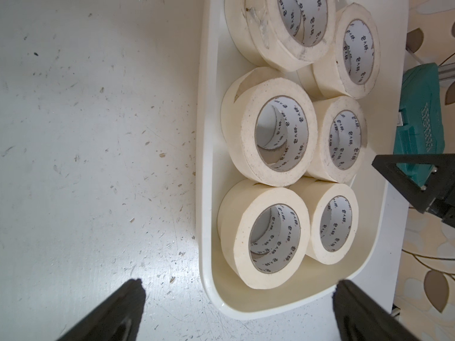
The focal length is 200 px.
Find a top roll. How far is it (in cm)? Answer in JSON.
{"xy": [299, 46], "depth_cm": 22.5}
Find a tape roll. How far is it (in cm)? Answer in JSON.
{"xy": [263, 243], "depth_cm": 30.1}
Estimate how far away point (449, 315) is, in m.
0.57
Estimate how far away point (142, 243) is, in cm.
23.3
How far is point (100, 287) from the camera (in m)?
0.22
